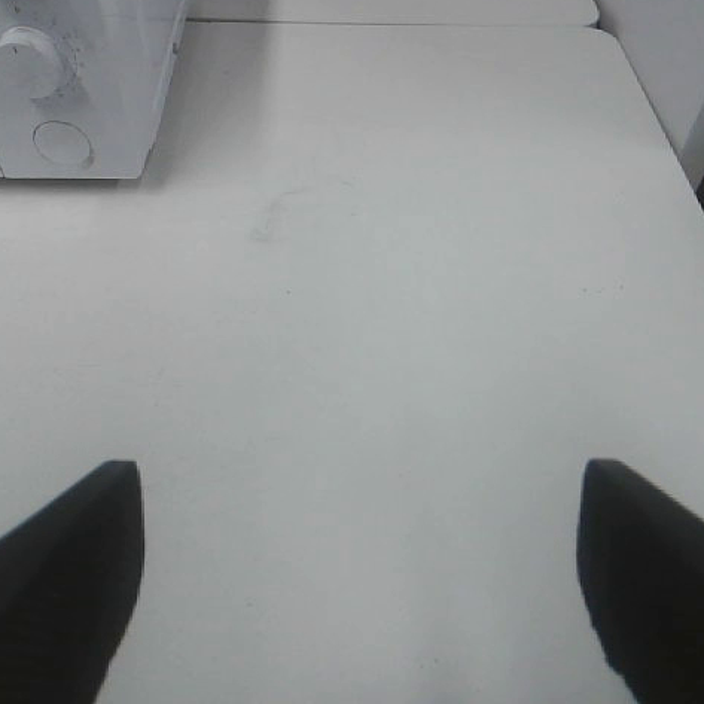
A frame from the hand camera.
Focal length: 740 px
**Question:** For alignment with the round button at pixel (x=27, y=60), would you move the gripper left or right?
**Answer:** left

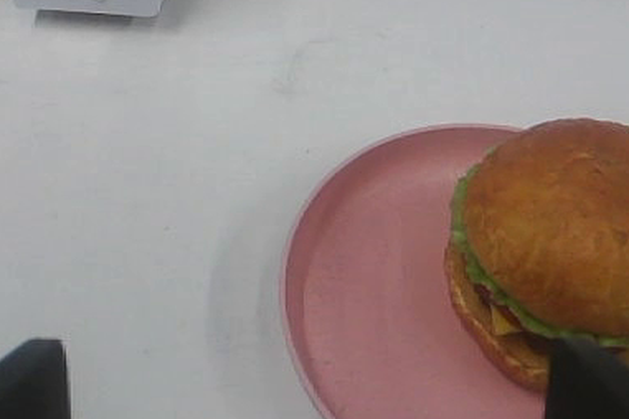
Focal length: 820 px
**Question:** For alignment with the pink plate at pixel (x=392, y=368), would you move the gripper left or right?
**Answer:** right

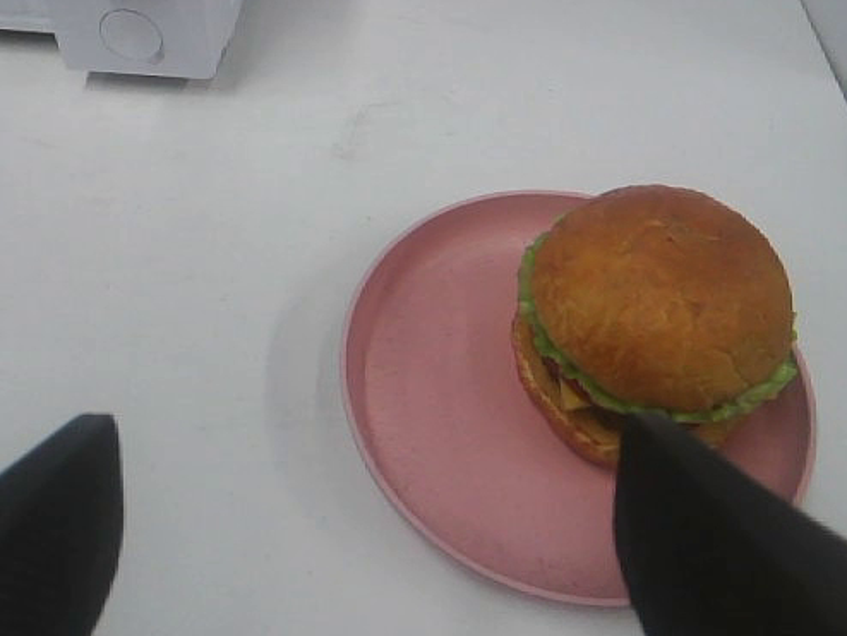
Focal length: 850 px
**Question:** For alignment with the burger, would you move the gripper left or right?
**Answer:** right

